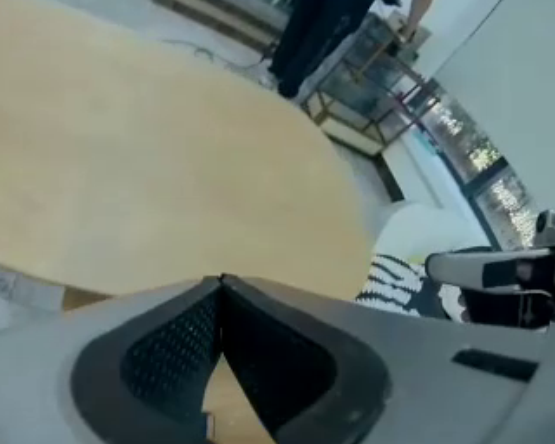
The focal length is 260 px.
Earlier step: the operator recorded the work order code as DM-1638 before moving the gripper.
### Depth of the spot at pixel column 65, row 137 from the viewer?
Approximately 22.2 cm

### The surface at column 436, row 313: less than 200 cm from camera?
Yes

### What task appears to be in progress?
Unclear; the gripper is over a bare surface.

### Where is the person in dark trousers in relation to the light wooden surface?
The person is standing beyond the far edge of the light wooden surface.

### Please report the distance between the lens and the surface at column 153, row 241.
Approximately 25.3 cm

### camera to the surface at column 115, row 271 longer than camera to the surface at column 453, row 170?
No

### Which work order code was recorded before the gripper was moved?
The recorded work order code was DM-1638.

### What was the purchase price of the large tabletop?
Cannot be determined from the photo.

